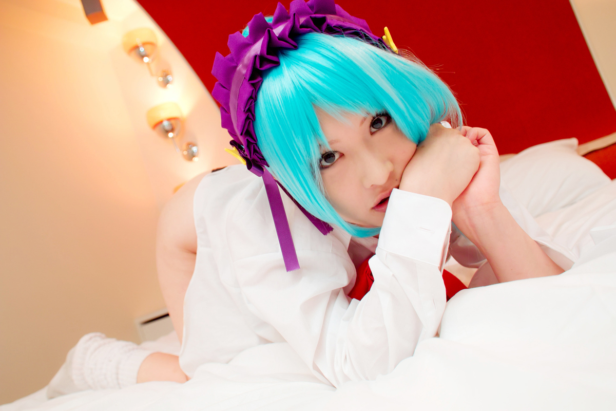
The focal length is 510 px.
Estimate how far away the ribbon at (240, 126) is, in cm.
58.8
